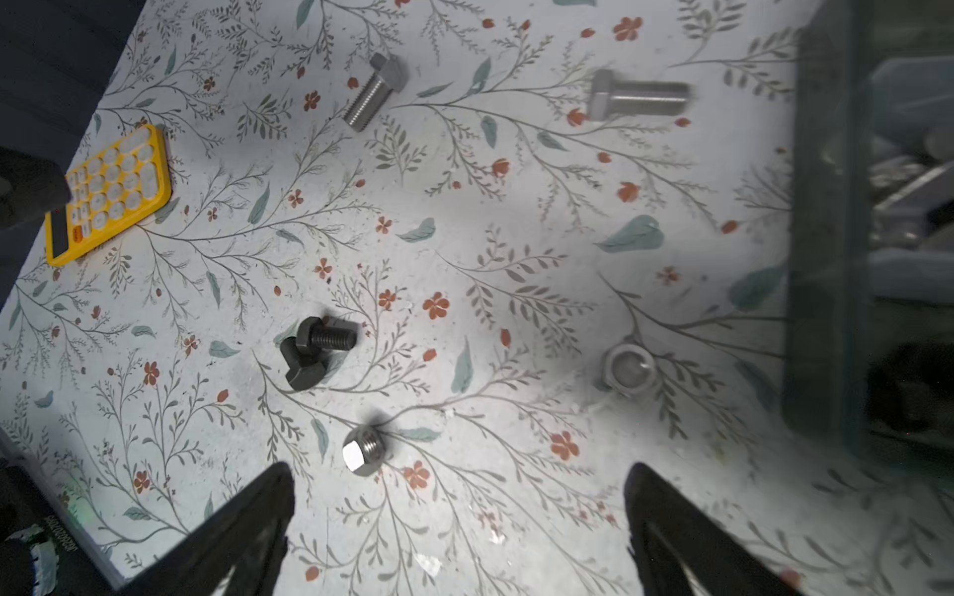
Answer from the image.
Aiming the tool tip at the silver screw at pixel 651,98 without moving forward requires 10.7 cm right and 9.3 cm up.
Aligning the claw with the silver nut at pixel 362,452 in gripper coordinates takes 5.3 cm left and 7.5 cm down.
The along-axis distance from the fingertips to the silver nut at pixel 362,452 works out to 7.0 cm.
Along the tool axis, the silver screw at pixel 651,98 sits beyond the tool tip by 14.4 cm.
